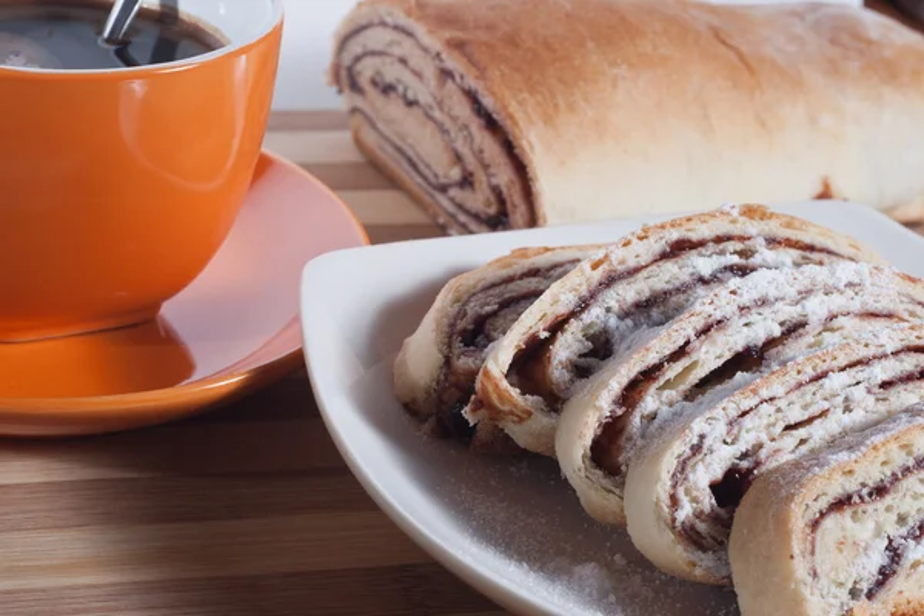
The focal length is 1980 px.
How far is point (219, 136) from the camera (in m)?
0.47
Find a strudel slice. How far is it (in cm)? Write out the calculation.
Location: (632, 307)
Edge pixels: (465, 411), (795, 217)
Span in the image = √((795 − 465)² + (411 − 217)²) = 383 px
Actual span ≈ 8.3 cm
Depth = focal length × actual span / span in the image = 1980 × 8.3 / 383 = 42.9 cm
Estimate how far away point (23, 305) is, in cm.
46.9
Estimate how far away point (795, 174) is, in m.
0.61
